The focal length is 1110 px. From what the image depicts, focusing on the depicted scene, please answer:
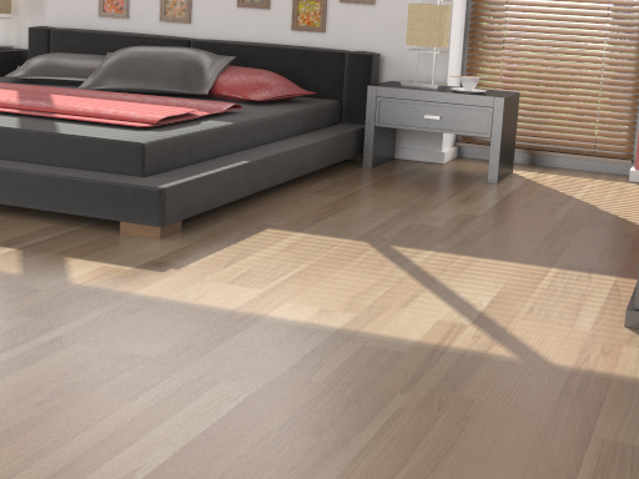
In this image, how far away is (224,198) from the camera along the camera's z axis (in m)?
4.26

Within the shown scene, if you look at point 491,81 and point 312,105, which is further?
point 491,81

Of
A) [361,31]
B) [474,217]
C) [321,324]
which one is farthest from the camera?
[361,31]

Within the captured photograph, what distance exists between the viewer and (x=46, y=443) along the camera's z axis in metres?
2.17

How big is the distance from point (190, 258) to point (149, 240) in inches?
11.3

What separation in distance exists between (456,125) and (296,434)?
134 inches

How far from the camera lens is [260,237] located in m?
3.98

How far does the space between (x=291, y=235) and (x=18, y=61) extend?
10.5ft

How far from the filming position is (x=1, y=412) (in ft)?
7.56

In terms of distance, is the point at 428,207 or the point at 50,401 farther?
the point at 428,207

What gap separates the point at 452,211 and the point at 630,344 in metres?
1.74

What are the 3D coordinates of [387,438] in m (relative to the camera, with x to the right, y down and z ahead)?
(0.14, 0.40, 2.28)

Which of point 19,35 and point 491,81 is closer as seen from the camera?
point 491,81

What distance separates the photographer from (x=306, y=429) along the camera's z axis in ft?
7.56

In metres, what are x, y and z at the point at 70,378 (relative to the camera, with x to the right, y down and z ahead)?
(-0.56, 0.31, 2.51)

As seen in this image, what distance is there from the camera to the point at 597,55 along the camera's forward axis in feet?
19.1

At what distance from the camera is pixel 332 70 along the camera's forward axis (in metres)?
5.88

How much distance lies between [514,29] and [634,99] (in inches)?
29.1

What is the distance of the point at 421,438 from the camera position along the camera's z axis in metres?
2.29

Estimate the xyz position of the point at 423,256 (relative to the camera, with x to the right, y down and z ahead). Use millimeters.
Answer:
(361, 57, 3844)

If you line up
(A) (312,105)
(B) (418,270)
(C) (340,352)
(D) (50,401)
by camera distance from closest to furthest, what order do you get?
(D) (50,401) → (C) (340,352) → (B) (418,270) → (A) (312,105)

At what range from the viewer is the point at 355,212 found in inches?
178

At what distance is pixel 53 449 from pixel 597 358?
1421mm
